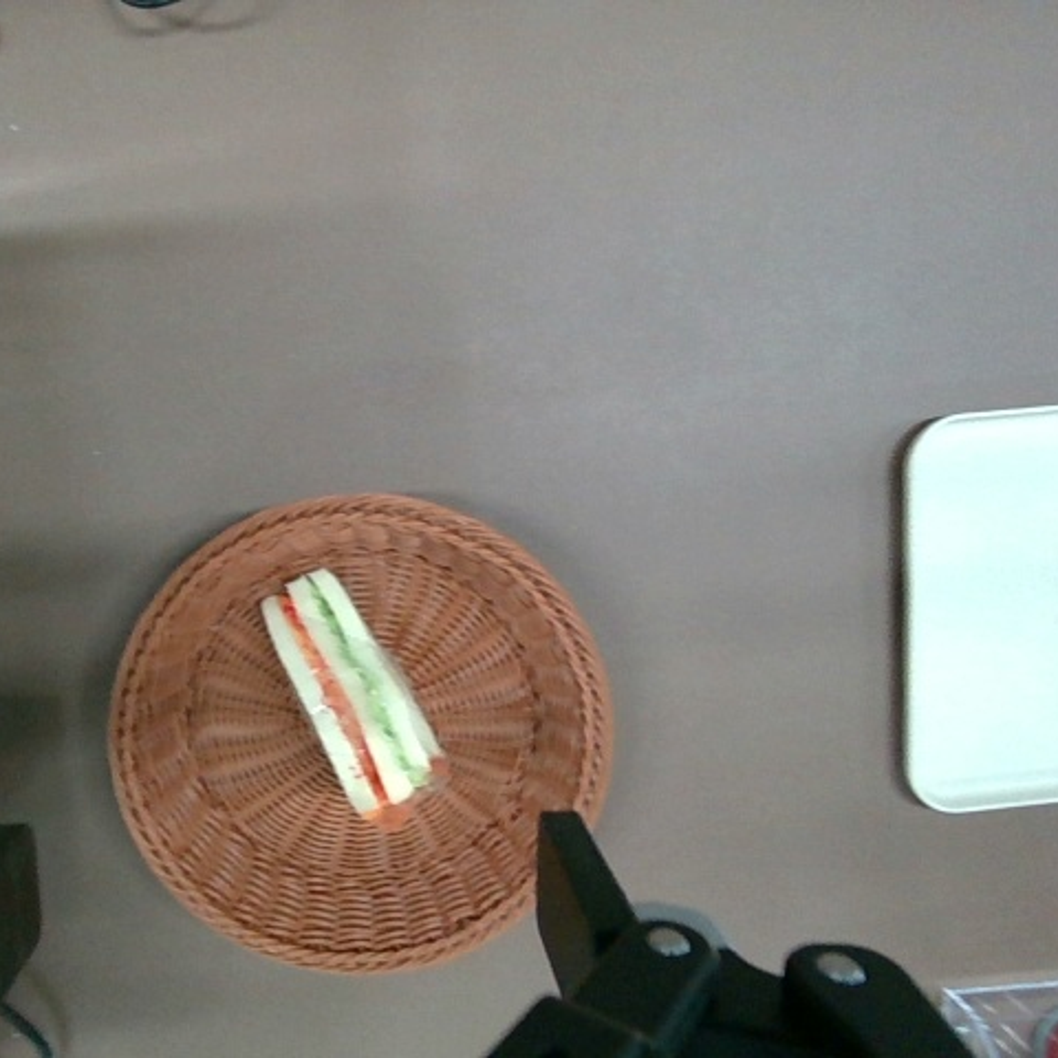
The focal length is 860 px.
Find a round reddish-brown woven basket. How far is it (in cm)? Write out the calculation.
Location: (223, 880)
Opposite edges: (212, 925), (504, 535)
Apparent size = sqrt((504 - 212)**2 + (925 - 535)**2) = 487 px
Real size ~ 29.2 cm
Distance = focal length * real size / apparent size = 860 * 29.2 / 487 = 51.6 cm
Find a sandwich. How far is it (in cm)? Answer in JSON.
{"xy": [349, 693], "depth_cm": 45.5}
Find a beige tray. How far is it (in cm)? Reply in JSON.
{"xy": [1006, 609], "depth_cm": 55.5}
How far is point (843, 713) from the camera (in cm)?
56.3
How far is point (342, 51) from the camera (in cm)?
49.5
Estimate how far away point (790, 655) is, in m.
0.556
